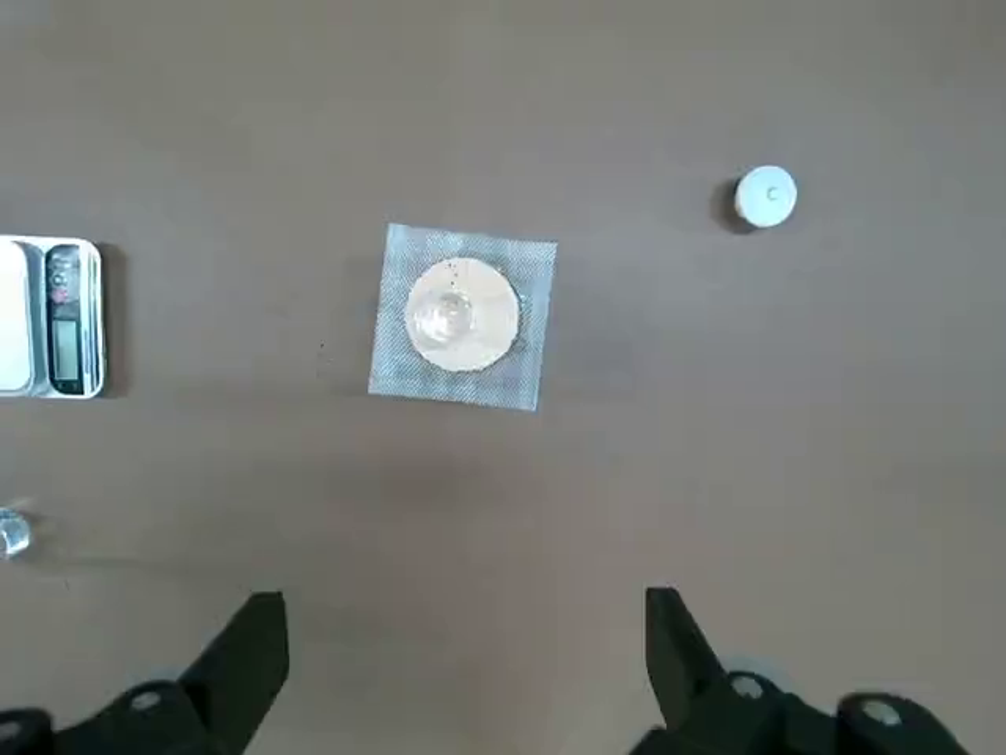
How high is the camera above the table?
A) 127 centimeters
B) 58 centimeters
B)

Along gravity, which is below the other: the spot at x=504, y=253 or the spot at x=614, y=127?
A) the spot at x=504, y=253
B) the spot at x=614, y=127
B)

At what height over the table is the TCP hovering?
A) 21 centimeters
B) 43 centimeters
B)

